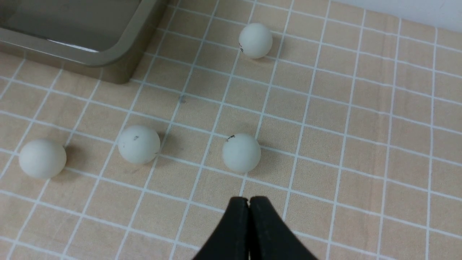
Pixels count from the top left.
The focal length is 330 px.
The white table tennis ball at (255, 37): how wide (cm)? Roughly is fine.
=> About 4 cm.
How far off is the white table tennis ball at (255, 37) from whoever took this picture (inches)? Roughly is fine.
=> About 15 in.
